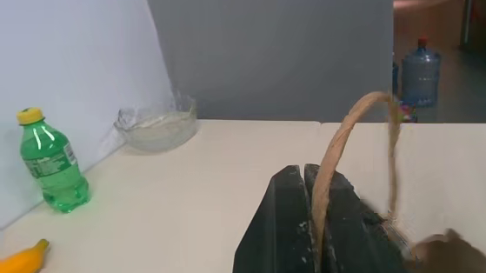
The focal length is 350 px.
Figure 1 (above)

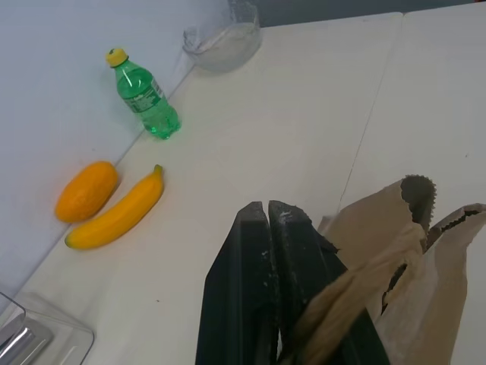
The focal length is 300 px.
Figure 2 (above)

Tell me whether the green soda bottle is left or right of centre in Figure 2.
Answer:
left
